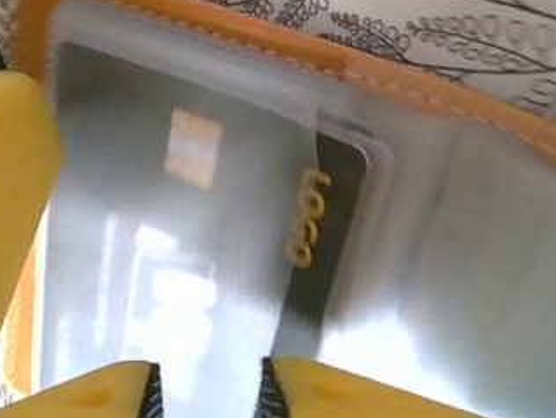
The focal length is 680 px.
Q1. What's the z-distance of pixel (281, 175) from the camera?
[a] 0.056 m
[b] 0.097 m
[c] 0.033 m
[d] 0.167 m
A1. b

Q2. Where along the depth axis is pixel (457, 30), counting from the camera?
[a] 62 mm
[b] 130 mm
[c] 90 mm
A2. c

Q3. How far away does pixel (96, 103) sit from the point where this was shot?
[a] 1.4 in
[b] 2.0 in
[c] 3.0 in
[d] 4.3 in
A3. d

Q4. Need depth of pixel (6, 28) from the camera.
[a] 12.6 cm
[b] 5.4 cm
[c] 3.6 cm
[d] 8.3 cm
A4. a

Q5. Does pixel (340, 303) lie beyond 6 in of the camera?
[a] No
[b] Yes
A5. a

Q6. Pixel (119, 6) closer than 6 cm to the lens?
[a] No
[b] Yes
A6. a

